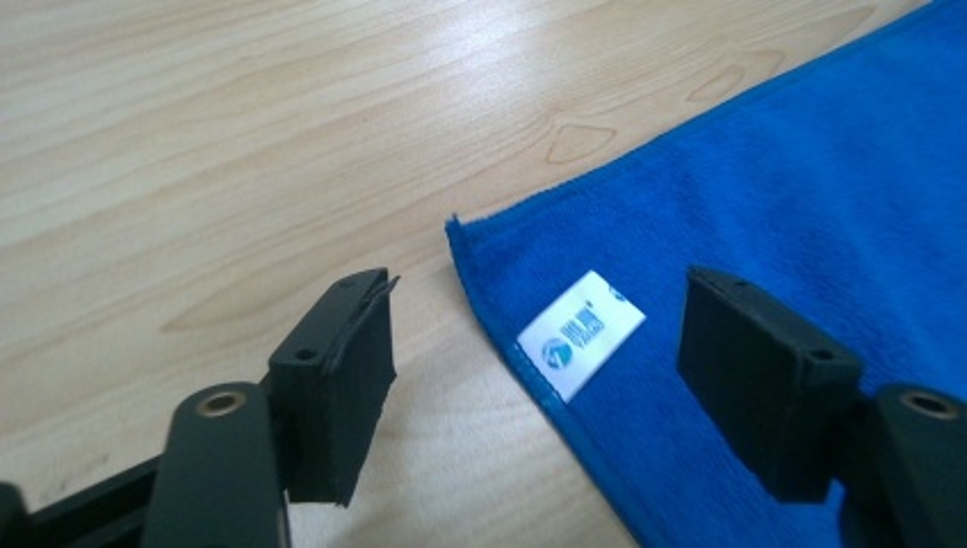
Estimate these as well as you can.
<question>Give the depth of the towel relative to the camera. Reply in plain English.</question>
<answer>Roughly 17.2 centimeters from the viewpoint.</answer>
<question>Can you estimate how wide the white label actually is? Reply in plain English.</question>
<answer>Around 2.2 centimeters, I'd say.</answer>
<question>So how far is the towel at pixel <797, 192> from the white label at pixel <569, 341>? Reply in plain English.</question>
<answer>roughly 10.3 centimeters</answer>
